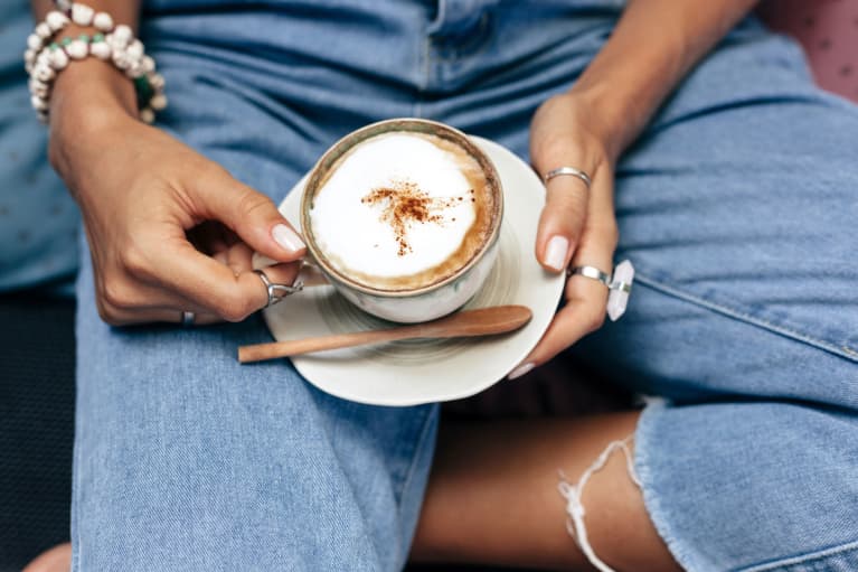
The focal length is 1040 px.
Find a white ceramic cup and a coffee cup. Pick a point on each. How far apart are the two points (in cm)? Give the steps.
White ceramic cup: at (429, 293), depth ≈ 46.6 cm
Coffee cup: at (404, 217), depth ≈ 48.7 cm
Difference in the image plane ≈ 3.7 cm
Depth difference = 48.7 - 46.6 = 2.1 cm
Distance = √(difference in the image plane² + depth difference²) = √(3.7² + 2.1²) = 4.3 cm
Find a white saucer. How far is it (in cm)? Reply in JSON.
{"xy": [430, 357], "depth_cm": 50.9}
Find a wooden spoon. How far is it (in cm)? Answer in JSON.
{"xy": [417, 330], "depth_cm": 50.4}
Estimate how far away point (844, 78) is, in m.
0.726
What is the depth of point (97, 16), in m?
0.559
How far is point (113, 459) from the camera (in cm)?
50.4
